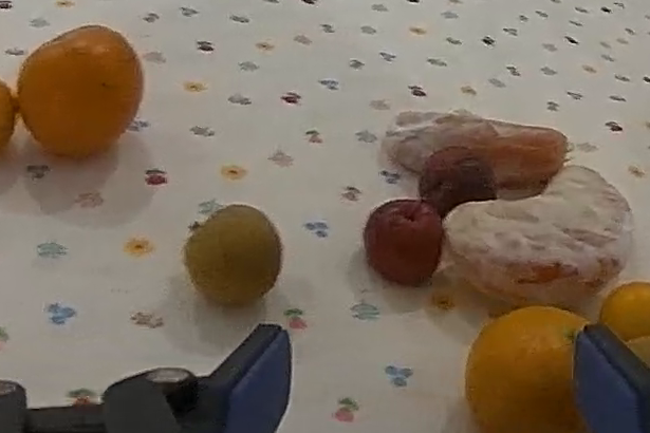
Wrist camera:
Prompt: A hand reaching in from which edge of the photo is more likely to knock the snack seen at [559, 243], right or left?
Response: Right.

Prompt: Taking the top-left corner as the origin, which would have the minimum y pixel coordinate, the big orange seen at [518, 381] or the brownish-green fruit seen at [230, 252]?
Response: The brownish-green fruit.

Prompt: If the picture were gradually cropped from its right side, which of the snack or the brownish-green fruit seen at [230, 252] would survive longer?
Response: The brownish-green fruit.

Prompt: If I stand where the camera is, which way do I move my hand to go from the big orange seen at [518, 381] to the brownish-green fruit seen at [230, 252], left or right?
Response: Left.

